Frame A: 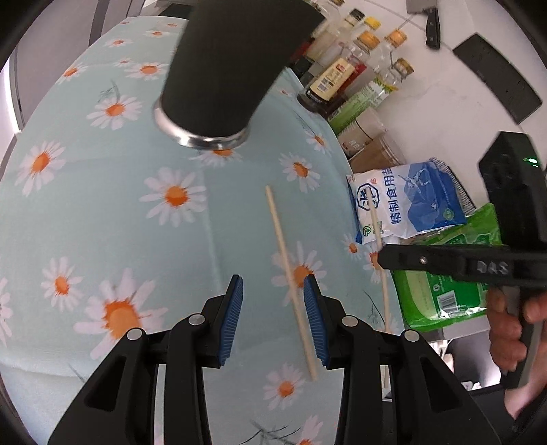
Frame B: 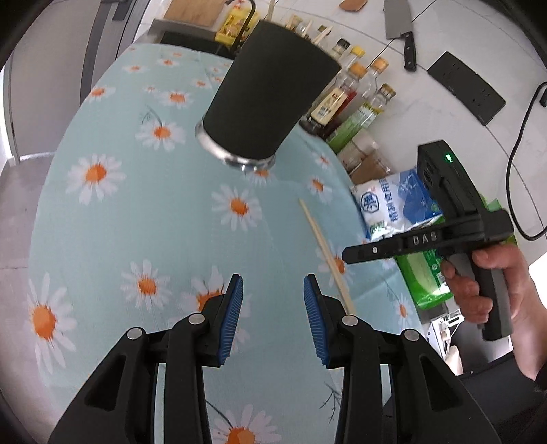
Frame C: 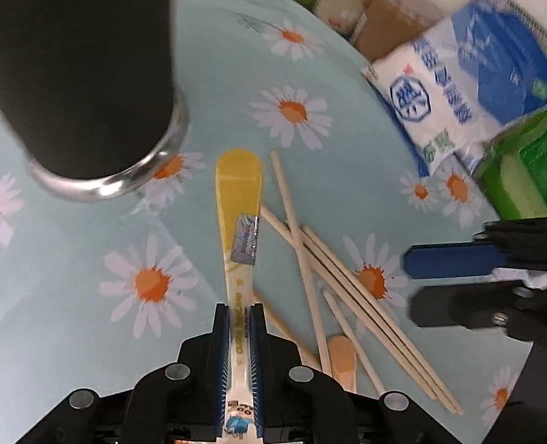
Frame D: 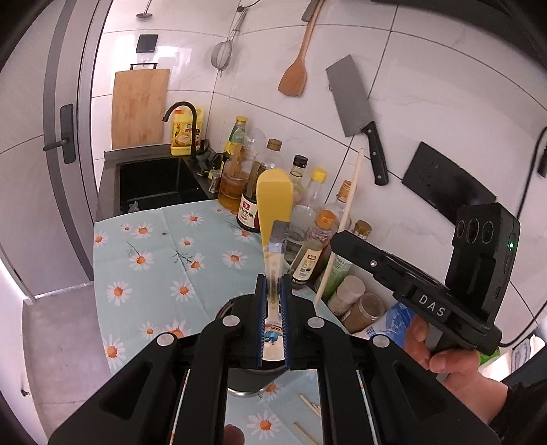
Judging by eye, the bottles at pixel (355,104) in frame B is 38.4 centimeters from the camera.
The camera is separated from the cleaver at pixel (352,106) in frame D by 35.9 centimeters.
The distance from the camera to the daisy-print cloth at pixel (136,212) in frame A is 13.3 centimeters.
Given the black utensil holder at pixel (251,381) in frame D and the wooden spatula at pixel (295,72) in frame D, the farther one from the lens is the wooden spatula.
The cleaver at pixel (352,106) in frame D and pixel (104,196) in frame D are 76.5 centimeters apart.
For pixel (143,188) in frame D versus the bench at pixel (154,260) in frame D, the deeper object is pixel (143,188) in frame D.
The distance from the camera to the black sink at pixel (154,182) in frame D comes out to 86.9 centimeters.
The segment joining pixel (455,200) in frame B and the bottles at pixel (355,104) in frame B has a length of 35.7 centimeters.
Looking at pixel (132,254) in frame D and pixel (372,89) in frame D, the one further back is pixel (132,254) in frame D.
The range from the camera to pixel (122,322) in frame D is 28.9 centimeters.
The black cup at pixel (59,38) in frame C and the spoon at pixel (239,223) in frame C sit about 10.0 centimeters from each other.
